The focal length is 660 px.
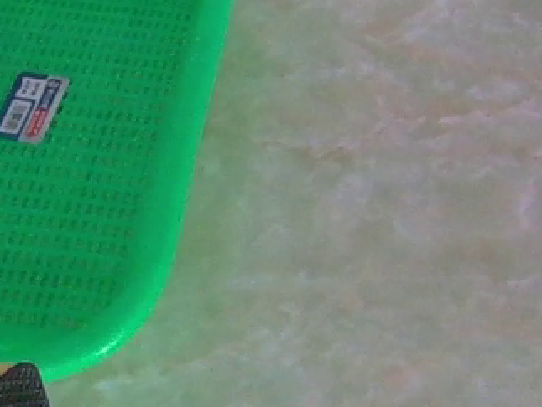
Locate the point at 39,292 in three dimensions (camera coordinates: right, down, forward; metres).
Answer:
(-0.132, 0.051, 0.406)

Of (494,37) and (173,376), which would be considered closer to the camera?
(173,376)

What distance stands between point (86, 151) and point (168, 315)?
125 millimetres

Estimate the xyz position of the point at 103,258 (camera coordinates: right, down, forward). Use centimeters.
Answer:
(-9.9, 3.2, 41.5)

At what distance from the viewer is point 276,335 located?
0.395 metres

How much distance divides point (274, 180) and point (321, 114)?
0.062 meters

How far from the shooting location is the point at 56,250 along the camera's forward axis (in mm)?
417

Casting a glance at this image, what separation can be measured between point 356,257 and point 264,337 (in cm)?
7.5

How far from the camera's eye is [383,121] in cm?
45.9

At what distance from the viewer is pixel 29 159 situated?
1.457 ft

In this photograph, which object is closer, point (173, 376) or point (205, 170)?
point (173, 376)

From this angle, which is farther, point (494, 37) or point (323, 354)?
point (494, 37)

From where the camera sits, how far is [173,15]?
1.632ft

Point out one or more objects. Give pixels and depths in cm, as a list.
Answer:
- green basket (210, 71): 36.9 cm

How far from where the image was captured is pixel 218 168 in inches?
17.55

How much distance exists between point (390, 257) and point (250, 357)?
104 mm

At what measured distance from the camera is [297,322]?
1.305 feet

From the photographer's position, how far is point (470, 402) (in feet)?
1.223
